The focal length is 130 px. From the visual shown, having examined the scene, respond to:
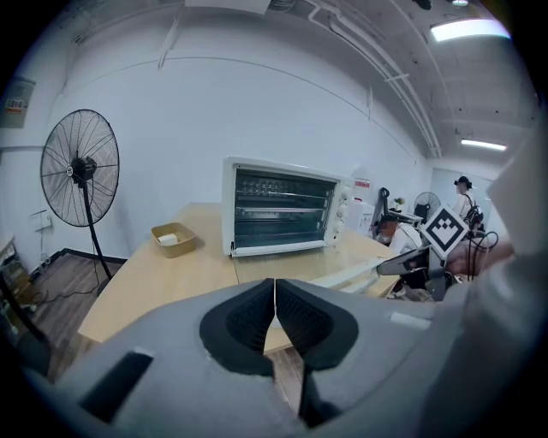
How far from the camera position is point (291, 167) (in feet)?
1.034

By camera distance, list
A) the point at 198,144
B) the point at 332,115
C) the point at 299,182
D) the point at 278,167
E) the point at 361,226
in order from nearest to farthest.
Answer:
the point at 278,167 < the point at 299,182 < the point at 198,144 < the point at 332,115 < the point at 361,226

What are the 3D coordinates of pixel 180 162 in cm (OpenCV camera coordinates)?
(-76.6, -45.1, 87.7)

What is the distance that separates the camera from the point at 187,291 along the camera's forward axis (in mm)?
219

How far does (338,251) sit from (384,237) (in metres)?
1.827

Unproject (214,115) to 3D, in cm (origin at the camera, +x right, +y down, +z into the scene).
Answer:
(-49.4, -84.5, 85.8)

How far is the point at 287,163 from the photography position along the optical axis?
0.310m

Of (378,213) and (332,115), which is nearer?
(332,115)

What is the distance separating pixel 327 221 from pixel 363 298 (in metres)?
0.402

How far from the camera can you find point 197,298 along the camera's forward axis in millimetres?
71

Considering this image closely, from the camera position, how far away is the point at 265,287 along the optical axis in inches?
3.66

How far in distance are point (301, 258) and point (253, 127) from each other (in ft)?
3.694

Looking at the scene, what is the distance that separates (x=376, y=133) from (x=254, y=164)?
7.771ft

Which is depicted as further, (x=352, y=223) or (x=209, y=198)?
(x=352, y=223)

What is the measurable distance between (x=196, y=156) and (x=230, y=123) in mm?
397

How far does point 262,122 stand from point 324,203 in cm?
101.6

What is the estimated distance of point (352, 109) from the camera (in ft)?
4.112

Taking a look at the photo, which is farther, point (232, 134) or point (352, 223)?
point (352, 223)

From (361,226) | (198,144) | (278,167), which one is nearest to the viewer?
(278,167)

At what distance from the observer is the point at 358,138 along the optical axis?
139.7cm

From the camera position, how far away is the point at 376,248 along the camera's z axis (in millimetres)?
500

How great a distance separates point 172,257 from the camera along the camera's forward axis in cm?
30.5

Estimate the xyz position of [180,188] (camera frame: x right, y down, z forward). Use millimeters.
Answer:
(-785, -239, 935)
